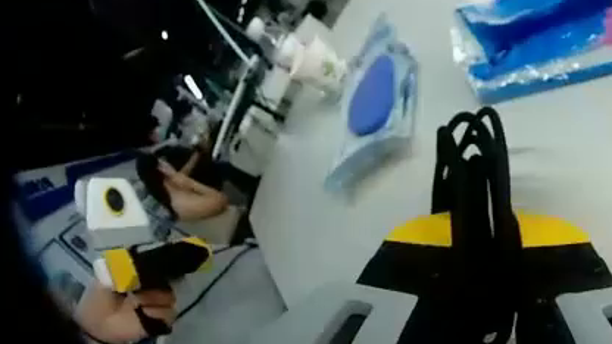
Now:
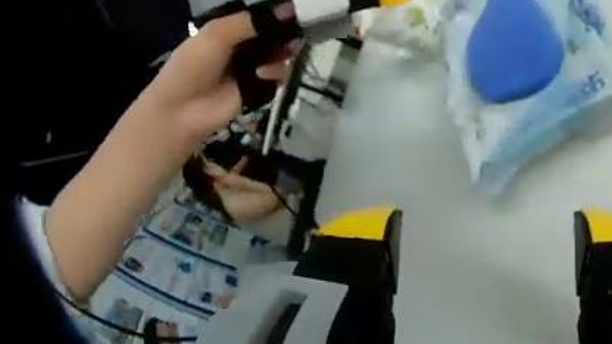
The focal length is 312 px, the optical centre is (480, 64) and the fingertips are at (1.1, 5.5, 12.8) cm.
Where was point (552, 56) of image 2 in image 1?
[386, 109]
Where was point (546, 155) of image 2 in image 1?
[371, 169]
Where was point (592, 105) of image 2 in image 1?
[382, 141]
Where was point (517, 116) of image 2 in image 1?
[360, 145]
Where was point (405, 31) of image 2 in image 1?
[320, 78]
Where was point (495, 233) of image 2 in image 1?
[342, 217]
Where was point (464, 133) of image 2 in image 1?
[336, 152]
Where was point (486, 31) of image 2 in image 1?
[364, 85]
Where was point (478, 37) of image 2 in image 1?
[360, 89]
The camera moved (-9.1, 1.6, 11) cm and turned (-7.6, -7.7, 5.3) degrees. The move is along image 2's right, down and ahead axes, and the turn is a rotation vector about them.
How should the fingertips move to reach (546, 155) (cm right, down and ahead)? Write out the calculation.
Match in image 1: (371, 169)
Lens distortion: too large to triangulate
Estimated depth: about 16.8 cm
Right of the camera: about 3.7 cm
Down from the camera: about 5.1 cm
From the fingertips = (right, down, depth) - fingertips = (3.7, 5.1, 16.8) - (1.1, 5.5, 12.8) = (2.6, -0.4, 4.0) cm
Would the fingertips close on that exact spot? no
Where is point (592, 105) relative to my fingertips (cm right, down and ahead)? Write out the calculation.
Match in image 1: (382, 141)
Lens distortion: too large to triangulate
Estimated depth: about 13.3 cm
Right of the camera: about 5.0 cm
Down from the camera: about 1.8 cm
From the fingertips = (right, down, depth) - fingertips = (5.0, 1.8, 13.3) - (1.1, 5.5, 12.8) = (3.9, -3.7, 0.5) cm
Would the fingertips close on that exact spot? no
